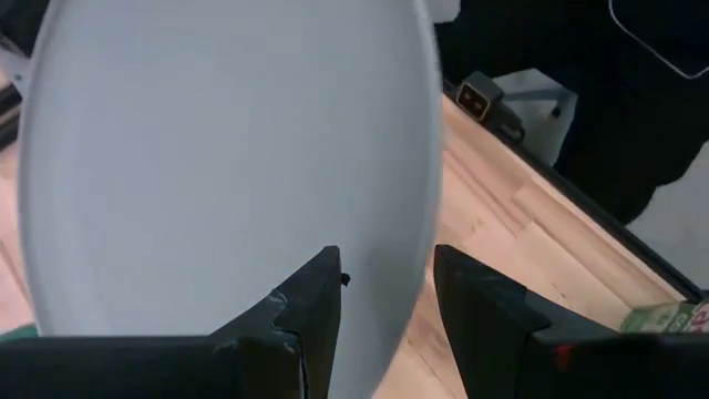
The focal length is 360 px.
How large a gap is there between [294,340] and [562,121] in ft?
4.645

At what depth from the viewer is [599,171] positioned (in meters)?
0.703

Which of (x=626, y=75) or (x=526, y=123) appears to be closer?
(x=626, y=75)

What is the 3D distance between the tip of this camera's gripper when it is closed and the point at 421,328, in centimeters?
32.3

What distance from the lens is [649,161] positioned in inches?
25.72

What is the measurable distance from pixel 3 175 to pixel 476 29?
0.834 m

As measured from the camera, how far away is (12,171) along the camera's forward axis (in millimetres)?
496

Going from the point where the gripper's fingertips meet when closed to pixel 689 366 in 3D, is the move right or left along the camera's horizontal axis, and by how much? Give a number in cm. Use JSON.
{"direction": "right", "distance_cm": 2.3}

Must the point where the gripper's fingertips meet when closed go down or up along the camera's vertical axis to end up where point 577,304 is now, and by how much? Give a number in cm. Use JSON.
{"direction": "down", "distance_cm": 9.5}

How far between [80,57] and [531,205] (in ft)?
1.481

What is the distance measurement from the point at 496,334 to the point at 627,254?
451 mm

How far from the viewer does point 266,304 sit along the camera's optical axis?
0.069 meters

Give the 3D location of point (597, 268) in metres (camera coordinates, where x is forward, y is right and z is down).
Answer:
(0.412, 0.278, 0.076)

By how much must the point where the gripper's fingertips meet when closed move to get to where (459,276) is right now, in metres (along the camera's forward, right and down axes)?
(-0.023, 0.014, -0.001)

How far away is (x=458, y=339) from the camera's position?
8.8 centimetres

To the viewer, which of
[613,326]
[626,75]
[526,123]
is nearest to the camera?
[613,326]

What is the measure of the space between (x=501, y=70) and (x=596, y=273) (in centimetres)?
51.0

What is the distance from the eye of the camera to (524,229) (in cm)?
43.2

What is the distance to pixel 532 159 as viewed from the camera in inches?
18.05

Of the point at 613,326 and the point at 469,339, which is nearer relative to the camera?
the point at 469,339

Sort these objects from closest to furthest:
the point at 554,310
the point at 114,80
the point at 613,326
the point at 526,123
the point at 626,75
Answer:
the point at 554,310 → the point at 114,80 → the point at 613,326 → the point at 626,75 → the point at 526,123

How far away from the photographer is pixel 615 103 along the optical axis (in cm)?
66.0

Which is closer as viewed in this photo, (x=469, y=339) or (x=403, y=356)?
(x=469, y=339)

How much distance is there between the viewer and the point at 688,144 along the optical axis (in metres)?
0.624

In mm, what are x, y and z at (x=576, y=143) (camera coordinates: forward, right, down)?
(736, 452, -123)

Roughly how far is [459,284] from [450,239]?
35.8cm

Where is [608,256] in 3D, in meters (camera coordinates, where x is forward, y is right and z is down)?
(0.416, 0.294, 0.062)
